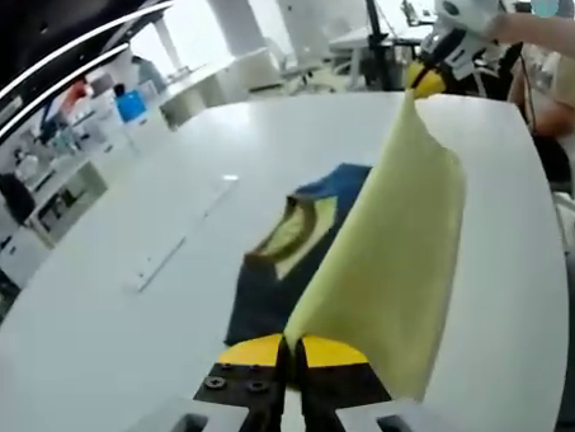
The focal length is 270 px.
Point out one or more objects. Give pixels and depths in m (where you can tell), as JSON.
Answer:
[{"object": "white tabletop", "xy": [113, 306], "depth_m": 0.373}, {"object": "dark garment", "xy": [282, 264], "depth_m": 0.333}, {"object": "yellow sheet", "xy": [386, 267]}]

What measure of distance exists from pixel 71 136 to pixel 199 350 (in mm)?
5610

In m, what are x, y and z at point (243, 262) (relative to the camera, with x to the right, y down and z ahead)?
(-0.060, 0.062, 0.357)

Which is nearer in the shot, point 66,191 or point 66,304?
point 66,304

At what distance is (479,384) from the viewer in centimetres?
15.8

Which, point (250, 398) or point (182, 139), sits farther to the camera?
point (182, 139)

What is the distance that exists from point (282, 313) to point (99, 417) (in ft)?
1.024

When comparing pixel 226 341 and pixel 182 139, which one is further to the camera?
pixel 182 139

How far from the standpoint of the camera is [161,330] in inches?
12.32

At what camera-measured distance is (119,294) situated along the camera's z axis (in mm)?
391

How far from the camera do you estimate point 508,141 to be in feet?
1.220

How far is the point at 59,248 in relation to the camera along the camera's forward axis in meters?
0.629

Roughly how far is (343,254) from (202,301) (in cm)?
25.1

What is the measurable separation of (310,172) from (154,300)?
0.337 metres

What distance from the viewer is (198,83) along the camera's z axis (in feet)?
7.803

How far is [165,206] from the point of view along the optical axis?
552 millimetres

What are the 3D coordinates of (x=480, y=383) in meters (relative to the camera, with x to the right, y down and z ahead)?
(0.173, 0.148, 0.158)

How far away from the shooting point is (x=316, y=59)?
301.0 centimetres
